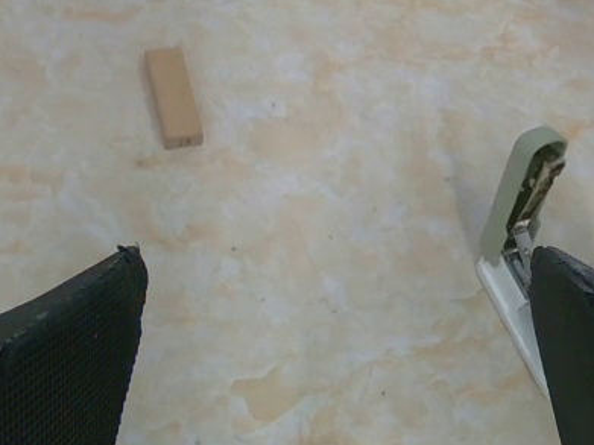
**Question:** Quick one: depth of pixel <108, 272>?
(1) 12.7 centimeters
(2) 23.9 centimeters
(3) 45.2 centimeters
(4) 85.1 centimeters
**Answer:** (1)

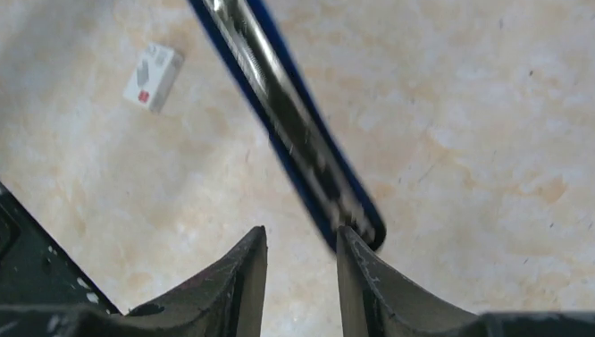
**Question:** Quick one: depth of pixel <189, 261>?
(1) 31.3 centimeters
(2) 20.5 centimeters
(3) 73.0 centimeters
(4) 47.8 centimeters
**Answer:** (1)

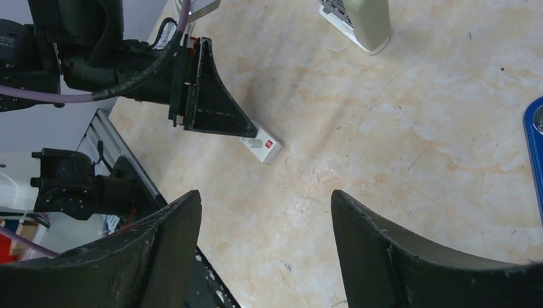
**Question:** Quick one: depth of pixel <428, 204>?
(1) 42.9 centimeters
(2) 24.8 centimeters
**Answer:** (2)

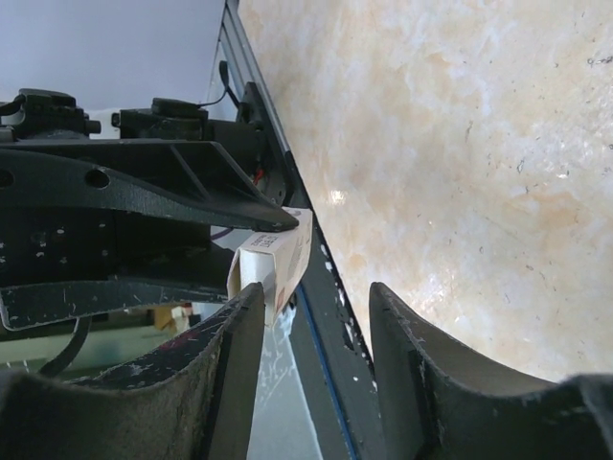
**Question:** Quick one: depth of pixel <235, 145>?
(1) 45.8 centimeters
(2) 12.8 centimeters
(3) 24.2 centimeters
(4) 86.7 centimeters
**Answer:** (1)

